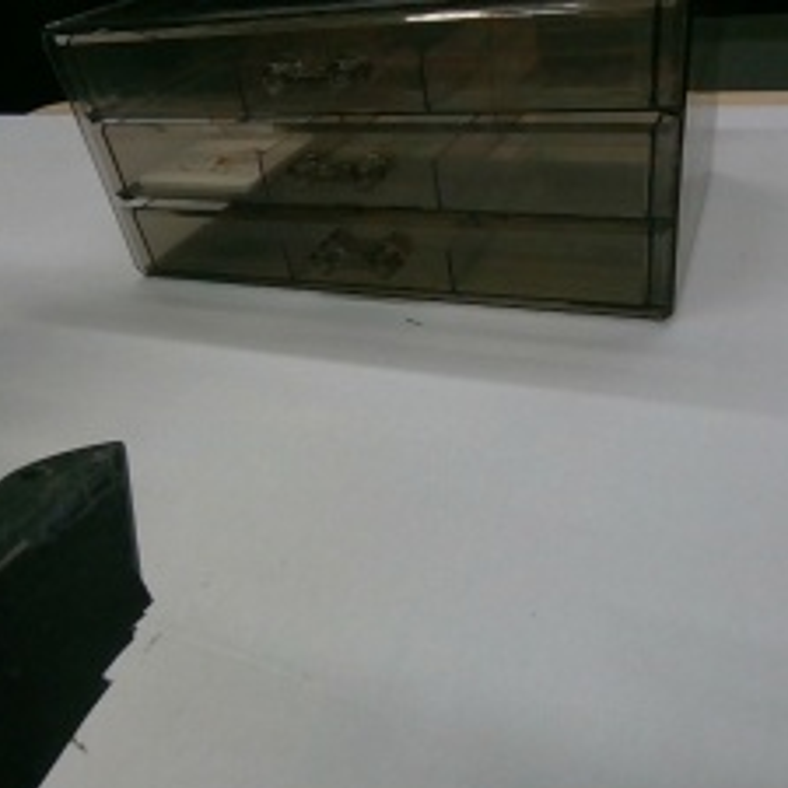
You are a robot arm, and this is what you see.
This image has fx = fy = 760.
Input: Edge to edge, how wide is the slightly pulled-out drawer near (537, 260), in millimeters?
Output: For the slightly pulled-out drawer near (537, 260), the width is 30 millimeters.
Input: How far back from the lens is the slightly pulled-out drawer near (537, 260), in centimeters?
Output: The z-distance from the camera to the slightly pulled-out drawer near (537, 260) is 26.3 centimeters.
